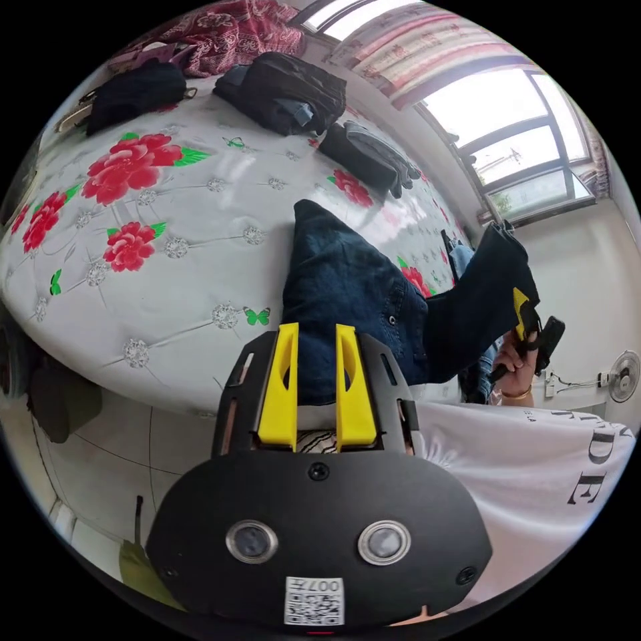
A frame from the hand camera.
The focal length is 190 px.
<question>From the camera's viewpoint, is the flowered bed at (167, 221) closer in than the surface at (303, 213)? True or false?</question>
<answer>true</answer>
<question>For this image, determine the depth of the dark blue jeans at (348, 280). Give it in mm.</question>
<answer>264 mm</answer>
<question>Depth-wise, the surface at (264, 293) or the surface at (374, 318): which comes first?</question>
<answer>the surface at (264, 293)</answer>
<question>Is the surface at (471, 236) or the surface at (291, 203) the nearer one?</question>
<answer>the surface at (291, 203)</answer>
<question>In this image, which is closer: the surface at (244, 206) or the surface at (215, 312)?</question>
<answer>the surface at (215, 312)</answer>
